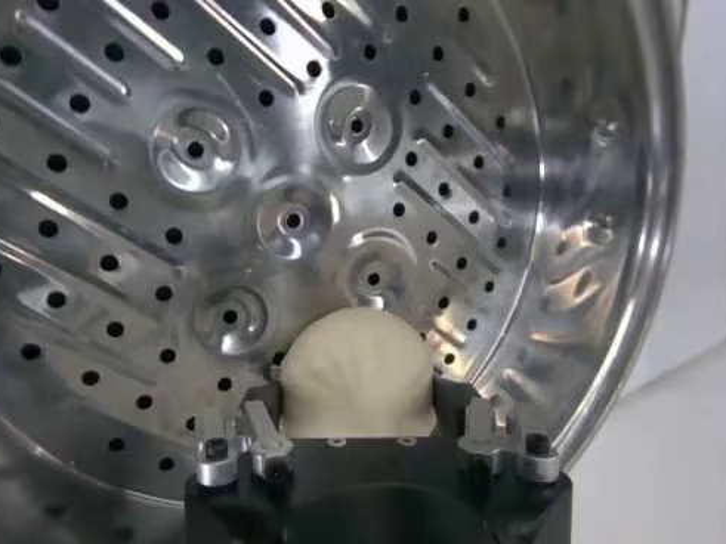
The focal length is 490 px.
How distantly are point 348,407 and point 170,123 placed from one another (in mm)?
141

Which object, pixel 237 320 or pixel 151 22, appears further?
pixel 237 320

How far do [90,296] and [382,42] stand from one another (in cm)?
16.7

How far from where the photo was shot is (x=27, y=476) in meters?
0.176

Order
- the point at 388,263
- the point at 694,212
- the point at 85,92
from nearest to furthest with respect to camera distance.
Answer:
1. the point at 85,92
2. the point at 388,263
3. the point at 694,212

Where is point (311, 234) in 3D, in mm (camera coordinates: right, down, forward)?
(-24, -17, 223)

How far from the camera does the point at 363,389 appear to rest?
22.1 cm

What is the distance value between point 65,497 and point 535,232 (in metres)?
0.259

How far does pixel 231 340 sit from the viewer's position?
219 millimetres

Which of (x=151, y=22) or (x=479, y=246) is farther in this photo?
(x=479, y=246)

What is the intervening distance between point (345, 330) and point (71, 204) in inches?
4.98

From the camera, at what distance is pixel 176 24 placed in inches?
7.20

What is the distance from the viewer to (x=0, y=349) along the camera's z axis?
0.576 feet

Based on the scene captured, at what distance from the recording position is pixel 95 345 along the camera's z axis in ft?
0.635

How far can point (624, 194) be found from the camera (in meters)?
0.230

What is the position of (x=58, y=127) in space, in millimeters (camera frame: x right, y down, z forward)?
(-112, -53, 172)

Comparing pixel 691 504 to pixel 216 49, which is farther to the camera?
pixel 691 504

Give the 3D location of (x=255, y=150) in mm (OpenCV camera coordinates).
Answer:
(-46, -52, 205)

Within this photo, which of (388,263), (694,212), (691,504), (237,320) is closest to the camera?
(237,320)

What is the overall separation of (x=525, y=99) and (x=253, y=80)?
5.63 inches

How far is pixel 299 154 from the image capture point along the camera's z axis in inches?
8.44

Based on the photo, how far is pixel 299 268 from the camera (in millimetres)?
225

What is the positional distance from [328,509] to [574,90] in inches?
8.40
